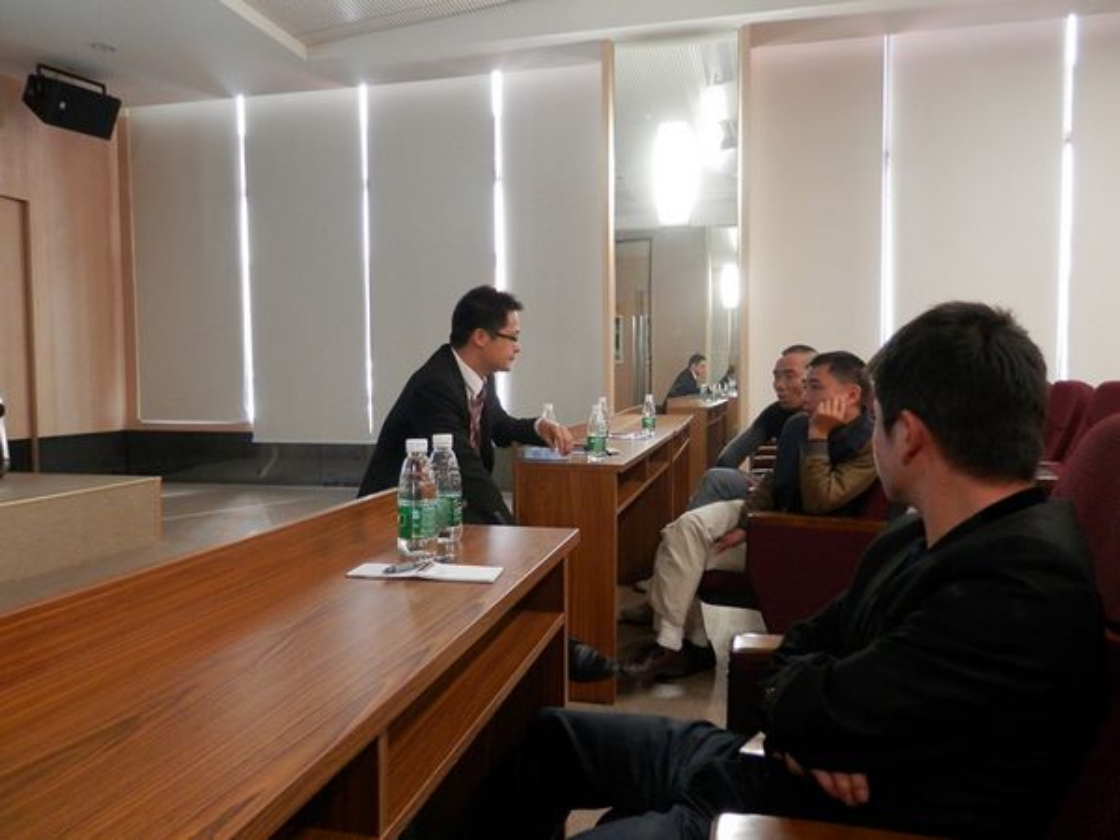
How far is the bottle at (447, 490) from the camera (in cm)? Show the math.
Opposite edges: (444, 434), (451, 561)
Real size ≈ 23.3 cm
Apparent size = √((451 − 444)² + (561 − 434)²) = 127 px
Focal length ≈ 810 px
Depth = focal length × real size ÷ apparent size = 810 × 23.3 ÷ 127 = 148.6 cm
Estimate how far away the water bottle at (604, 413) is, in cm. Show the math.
Opposite edges: (601, 395), (610, 435)
Real size ≈ 17.6 cm
Apparent size = √((610 − 601)² + (435 − 395)²) = 41 px
Depth = focal length × real size ÷ apparent size = 810 × 17.6 ÷ 41 = 347.7 cm
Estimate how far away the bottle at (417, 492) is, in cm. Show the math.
Opposite edges: (417, 438), (416, 559)
Real size ≈ 20.6 cm
Apparent size = √((417 − 416)² + (559 − 438)²) = 121 px
Depth = focal length × real size ÷ apparent size = 810 × 20.6 ÷ 121 = 137.9 cm
